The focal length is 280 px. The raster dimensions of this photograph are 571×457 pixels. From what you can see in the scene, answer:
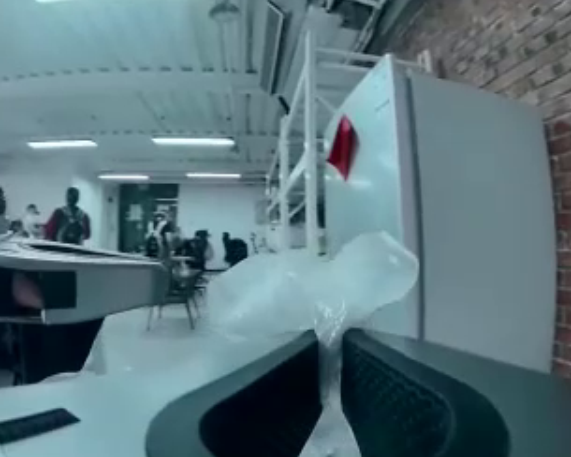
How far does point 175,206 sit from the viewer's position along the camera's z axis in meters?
4.697

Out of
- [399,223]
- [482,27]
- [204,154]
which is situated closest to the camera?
[399,223]

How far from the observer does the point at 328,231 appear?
0.947 meters

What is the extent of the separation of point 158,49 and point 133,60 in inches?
14.58

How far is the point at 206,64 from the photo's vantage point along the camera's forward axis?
2.673 meters

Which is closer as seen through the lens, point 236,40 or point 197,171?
point 236,40

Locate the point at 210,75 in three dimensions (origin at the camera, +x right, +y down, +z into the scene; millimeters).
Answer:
(-866, -1630, 2836)

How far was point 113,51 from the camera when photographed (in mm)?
2338

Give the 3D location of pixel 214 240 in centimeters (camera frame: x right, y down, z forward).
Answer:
(-117.9, 20.9, 475.8)

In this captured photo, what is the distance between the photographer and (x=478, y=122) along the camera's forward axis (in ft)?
1.764

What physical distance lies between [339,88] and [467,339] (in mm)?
1211

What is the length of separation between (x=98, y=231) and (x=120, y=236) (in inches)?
16.38

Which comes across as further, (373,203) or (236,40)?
(236,40)

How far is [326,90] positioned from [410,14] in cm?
77.8

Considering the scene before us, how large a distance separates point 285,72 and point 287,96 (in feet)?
1.362

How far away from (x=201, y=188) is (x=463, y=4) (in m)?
4.396

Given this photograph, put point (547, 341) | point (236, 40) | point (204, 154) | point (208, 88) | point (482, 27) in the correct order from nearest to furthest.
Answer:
1. point (547, 341)
2. point (482, 27)
3. point (236, 40)
4. point (208, 88)
5. point (204, 154)

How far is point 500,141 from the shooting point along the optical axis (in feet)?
1.799

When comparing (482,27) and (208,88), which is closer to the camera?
(482,27)

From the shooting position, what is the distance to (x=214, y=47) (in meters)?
2.382

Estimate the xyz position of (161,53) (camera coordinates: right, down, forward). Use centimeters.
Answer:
(-128.4, -167.2, 244.7)

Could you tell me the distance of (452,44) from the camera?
3.242 ft

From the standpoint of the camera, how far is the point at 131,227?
4.639 m
